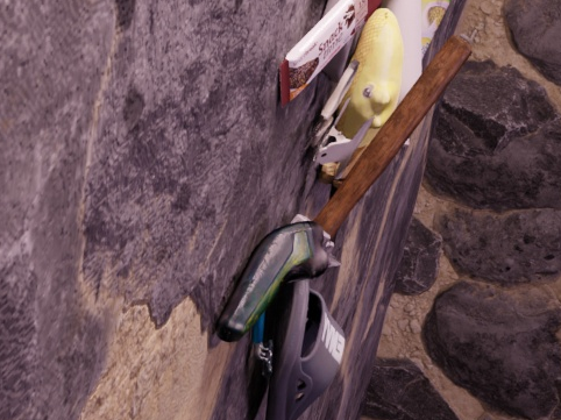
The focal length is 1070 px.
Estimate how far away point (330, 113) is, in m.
1.082
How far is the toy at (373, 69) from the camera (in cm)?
123.1
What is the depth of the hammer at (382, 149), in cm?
120.2
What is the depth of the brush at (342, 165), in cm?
131.6
